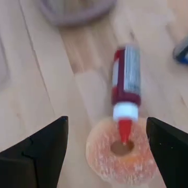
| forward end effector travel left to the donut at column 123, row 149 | 0.067 metres |
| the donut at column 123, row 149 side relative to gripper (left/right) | right |
